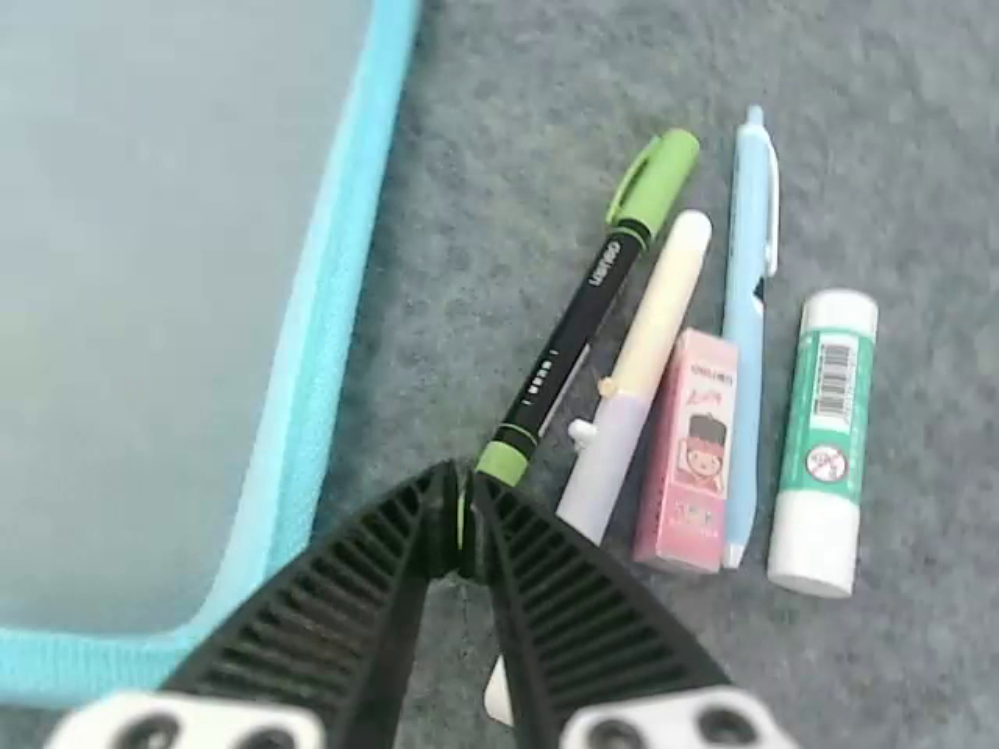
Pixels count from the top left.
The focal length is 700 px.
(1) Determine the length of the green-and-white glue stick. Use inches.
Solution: 3.3 inches.
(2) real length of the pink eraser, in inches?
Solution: 2.4 inches.
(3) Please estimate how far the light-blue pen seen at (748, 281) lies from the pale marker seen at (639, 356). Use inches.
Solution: 1.8 inches.
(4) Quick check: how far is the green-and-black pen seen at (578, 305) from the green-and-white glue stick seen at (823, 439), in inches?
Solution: 2.9 inches.
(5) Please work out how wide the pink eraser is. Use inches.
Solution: 0.7 inches.
